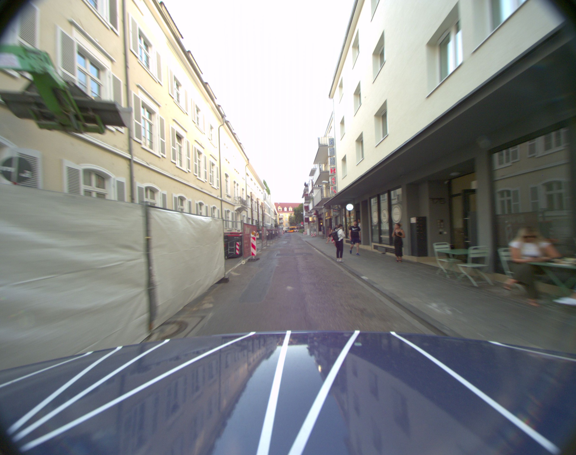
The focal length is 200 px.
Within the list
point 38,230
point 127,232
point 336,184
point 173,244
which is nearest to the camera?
point 38,230

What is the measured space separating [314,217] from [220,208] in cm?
2474

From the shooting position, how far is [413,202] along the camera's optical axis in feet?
26.7

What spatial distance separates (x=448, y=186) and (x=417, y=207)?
1.21 metres

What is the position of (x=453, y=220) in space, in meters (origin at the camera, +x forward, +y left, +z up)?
(7.47, -6.05, 0.33)

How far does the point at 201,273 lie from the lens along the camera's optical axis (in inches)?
176

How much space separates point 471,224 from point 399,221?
3354 millimetres

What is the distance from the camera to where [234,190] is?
1030 inches

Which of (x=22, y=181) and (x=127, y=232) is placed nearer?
(x=127, y=232)

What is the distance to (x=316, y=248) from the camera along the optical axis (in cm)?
1730

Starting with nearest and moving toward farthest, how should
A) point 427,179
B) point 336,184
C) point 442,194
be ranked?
point 427,179, point 442,194, point 336,184

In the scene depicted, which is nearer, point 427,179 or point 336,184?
point 427,179

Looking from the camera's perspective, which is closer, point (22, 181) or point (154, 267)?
point (154, 267)

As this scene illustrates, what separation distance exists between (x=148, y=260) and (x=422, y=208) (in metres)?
8.99

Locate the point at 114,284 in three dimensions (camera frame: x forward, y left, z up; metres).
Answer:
(2.27, 1.96, -0.62)

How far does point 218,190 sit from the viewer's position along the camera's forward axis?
773 inches

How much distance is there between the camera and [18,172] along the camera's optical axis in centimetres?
456

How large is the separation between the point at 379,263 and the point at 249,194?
3041cm

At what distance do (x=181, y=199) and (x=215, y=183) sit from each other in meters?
6.49

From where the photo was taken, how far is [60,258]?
1.76 m

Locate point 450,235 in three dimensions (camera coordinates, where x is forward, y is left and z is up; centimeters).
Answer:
(757, -604, -21)

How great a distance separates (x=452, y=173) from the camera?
6024 millimetres

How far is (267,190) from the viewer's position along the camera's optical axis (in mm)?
64551
